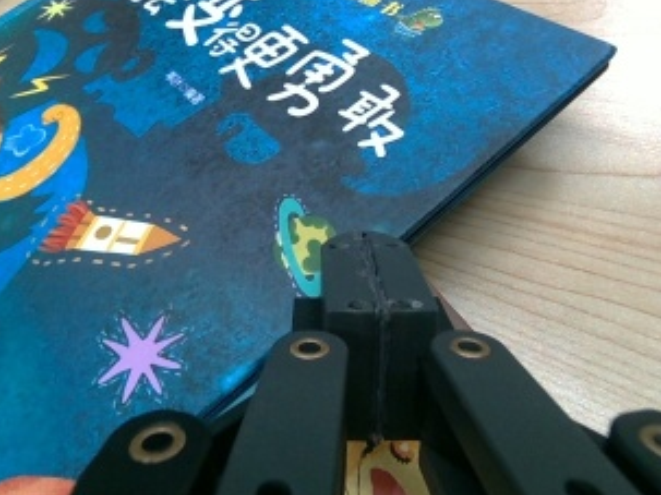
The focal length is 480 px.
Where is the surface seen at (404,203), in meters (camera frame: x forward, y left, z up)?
(0.102, -0.016, 0.009)

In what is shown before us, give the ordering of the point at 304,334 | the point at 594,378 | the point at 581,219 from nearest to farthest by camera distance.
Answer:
the point at 304,334, the point at 594,378, the point at 581,219

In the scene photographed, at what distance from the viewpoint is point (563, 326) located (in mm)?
123

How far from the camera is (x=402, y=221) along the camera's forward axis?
99mm

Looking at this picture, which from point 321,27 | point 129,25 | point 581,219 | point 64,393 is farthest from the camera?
point 129,25

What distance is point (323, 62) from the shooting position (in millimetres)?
147

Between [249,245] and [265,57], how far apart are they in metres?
0.082

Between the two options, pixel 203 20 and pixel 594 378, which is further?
pixel 203 20

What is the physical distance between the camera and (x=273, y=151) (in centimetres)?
12.5

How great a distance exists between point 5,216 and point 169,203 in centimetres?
5.6

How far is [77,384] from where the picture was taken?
94mm

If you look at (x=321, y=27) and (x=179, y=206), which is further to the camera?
(x=321, y=27)

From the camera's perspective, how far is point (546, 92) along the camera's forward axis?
0.377ft

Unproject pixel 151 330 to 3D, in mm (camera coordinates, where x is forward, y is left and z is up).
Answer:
(97, 37, -17)

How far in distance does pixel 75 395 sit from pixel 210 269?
36 millimetres

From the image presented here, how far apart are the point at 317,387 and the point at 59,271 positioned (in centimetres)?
8.5

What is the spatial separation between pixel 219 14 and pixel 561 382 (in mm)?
167

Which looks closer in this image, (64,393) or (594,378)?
(64,393)

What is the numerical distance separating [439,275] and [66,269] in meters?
0.099

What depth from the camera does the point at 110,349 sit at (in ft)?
0.316

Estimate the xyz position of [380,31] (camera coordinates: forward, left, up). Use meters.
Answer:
(0.153, -0.016, 0.070)

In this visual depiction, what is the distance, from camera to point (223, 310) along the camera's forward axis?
0.317 ft

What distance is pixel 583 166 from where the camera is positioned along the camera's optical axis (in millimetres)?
146
